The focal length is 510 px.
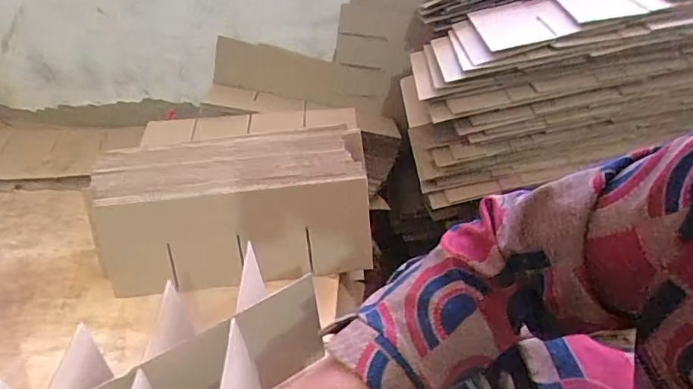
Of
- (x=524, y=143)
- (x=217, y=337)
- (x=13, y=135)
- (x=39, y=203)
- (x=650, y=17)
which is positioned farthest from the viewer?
(x=13, y=135)

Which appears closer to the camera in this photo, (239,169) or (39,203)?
(239,169)

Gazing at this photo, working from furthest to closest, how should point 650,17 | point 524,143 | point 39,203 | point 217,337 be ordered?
1. point 39,203
2. point 524,143
3. point 650,17
4. point 217,337

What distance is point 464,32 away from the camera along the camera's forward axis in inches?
29.69

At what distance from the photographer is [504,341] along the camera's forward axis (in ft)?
1.20

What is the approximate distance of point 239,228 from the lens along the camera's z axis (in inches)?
26.19

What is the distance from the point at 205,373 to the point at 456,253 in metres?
0.28

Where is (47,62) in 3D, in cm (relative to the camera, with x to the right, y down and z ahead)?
(-54.0, -23.9, 92.7)

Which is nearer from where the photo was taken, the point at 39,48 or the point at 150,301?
the point at 150,301

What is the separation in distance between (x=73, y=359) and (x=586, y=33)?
26.83 inches

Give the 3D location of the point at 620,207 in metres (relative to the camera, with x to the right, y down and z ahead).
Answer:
(0.153, 0.007, 0.287)

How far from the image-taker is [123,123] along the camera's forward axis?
1.02 metres

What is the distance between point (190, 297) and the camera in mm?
652

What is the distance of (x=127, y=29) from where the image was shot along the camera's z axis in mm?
922

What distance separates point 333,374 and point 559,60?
529 millimetres

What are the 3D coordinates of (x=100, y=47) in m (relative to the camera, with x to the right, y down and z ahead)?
(-0.449, -0.269, 0.938)

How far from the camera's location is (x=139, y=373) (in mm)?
442

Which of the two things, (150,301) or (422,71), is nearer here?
(150,301)

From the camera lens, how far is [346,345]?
326 mm

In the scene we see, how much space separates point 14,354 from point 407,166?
2.124 ft

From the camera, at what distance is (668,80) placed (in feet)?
2.22

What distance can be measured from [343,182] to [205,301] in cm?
23.2

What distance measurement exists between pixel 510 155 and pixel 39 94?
0.86 m
